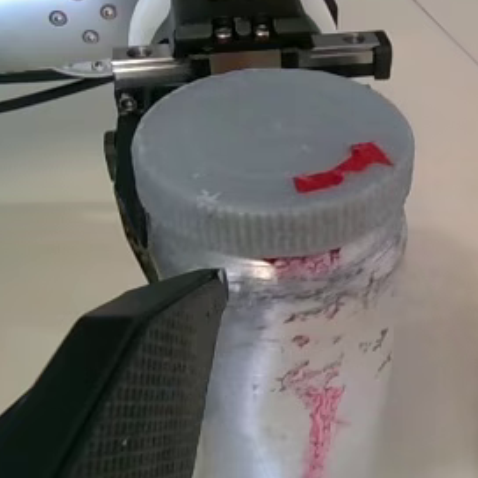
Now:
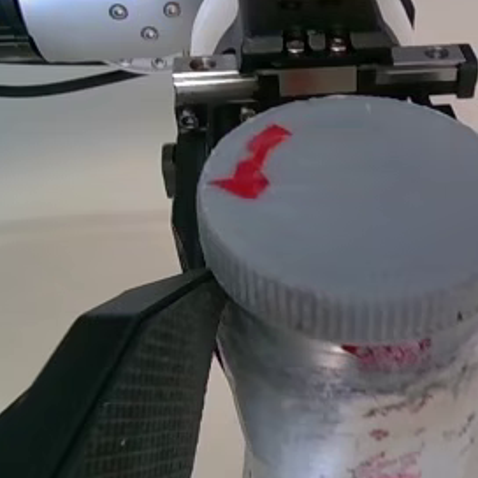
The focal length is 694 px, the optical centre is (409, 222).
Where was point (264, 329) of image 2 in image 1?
moved
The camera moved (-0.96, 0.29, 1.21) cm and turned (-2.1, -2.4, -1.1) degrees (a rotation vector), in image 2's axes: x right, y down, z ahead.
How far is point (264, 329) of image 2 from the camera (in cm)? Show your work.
In image 1: it moved, so can't triangulate
Estimated depth ≈ 9.5 cm
